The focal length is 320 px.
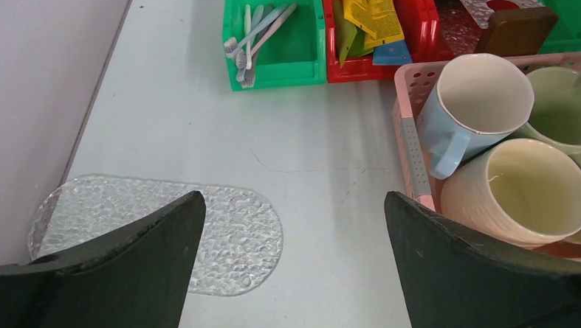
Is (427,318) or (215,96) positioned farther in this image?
(215,96)

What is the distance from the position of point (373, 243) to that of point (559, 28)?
41.0 cm

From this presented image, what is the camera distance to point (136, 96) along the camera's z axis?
44.4 cm

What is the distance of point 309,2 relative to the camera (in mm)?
470

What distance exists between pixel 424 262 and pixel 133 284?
8.8 centimetres

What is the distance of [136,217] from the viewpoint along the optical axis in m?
0.37

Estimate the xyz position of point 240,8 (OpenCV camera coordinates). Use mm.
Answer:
(-69, -214, 433)

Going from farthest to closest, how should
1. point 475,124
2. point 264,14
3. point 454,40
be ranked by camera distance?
point 264,14 → point 454,40 → point 475,124

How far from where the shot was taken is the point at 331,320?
0.32 m

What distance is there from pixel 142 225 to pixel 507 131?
0.923 feet

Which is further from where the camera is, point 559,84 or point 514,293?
point 559,84

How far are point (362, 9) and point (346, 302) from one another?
12.98 inches

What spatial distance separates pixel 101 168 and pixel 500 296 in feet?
1.44

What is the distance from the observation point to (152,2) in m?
0.51

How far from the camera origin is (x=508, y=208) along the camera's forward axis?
1.075 feet

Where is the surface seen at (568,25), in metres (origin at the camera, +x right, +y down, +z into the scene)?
(0.390, -0.195, 0.432)

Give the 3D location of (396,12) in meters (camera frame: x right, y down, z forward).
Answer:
(0.144, -0.205, 0.423)

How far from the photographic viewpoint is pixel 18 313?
56 millimetres

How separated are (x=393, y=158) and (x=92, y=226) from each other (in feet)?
1.19

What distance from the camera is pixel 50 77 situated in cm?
42.2

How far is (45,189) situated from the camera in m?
0.42

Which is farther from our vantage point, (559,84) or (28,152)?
(28,152)

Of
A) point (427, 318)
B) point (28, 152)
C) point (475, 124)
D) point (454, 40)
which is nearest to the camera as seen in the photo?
point (427, 318)
